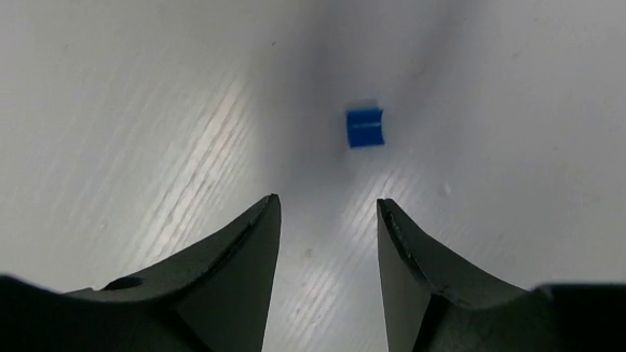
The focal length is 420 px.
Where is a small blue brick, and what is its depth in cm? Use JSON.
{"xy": [365, 132], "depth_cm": 18.8}
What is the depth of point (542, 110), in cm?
19.8
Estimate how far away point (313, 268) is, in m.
0.206
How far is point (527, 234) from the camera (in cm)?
21.3
